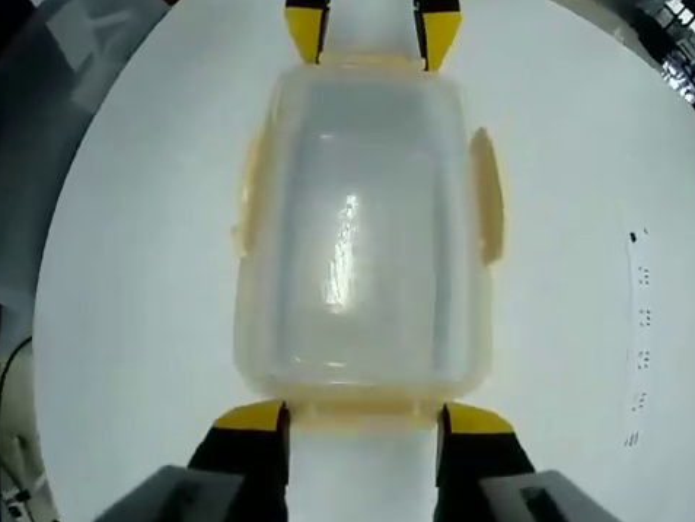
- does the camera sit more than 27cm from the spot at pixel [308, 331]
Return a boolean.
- False
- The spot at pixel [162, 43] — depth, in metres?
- 0.249m
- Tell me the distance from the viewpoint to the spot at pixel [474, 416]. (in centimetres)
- 8.8cm
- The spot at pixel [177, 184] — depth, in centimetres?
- 20.6cm
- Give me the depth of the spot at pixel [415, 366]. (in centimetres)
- 17.0cm
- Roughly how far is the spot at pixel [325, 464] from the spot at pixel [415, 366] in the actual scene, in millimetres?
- 89mm
